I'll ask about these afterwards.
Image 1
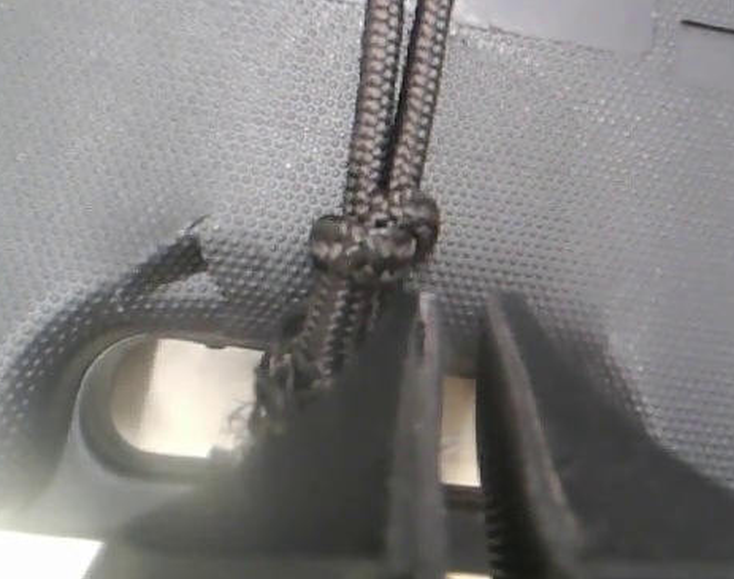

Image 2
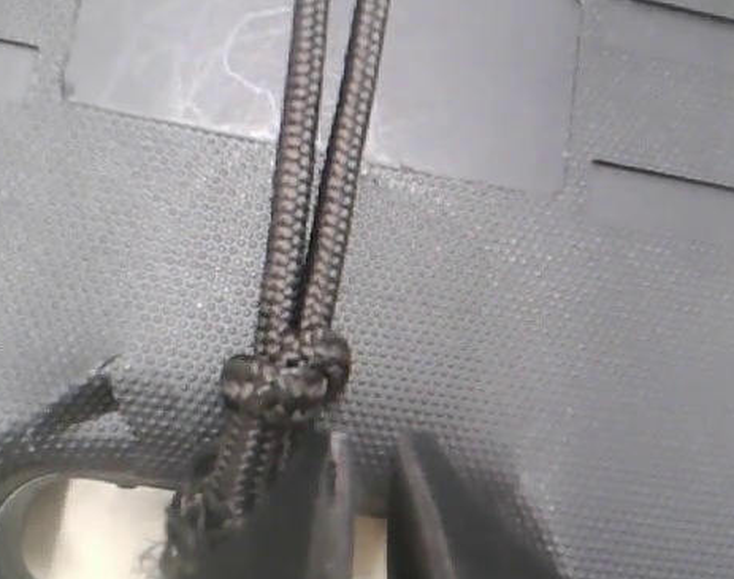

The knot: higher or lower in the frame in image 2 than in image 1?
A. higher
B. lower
B
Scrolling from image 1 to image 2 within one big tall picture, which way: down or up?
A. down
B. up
B
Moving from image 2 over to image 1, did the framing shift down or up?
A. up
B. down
B
